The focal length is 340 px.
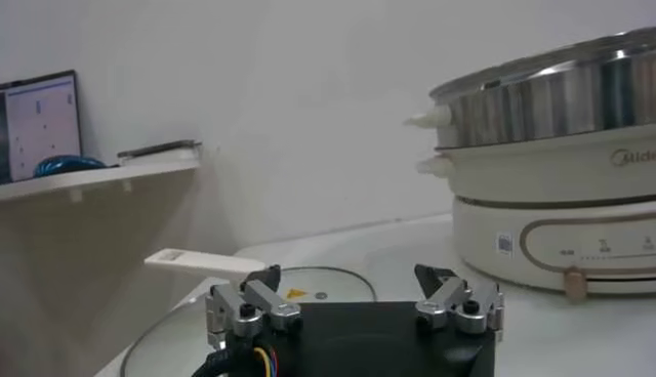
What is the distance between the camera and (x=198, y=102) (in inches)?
30.40

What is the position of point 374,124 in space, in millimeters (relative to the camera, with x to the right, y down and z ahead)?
(92, -143, 722)

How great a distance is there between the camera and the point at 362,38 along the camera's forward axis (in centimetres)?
70.1

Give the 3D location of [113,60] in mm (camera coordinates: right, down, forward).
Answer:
(-516, -308, 788)

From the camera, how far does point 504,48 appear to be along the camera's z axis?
0.667 m

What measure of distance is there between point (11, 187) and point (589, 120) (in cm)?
67.7

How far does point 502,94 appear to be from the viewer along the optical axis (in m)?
0.314

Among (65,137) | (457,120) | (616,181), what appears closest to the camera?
(616,181)

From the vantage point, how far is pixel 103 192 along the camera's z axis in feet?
2.752

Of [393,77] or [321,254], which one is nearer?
[321,254]

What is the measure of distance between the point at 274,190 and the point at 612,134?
62.3 cm

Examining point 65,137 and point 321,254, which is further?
point 65,137

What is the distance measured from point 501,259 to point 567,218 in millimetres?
79

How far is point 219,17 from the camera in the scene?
73.7 centimetres

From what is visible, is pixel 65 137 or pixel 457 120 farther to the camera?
pixel 65 137

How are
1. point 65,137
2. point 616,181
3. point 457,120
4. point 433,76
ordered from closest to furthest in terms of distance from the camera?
point 616,181, point 457,120, point 433,76, point 65,137

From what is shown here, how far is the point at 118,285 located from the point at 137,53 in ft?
1.908

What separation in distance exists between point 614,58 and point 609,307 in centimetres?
20.9

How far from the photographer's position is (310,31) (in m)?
0.714

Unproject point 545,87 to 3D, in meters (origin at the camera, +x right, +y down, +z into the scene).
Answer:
(0.185, -0.089, 0.288)

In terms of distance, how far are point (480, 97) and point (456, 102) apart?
33 mm

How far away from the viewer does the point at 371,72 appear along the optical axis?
70.8 cm

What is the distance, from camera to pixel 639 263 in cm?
27.5
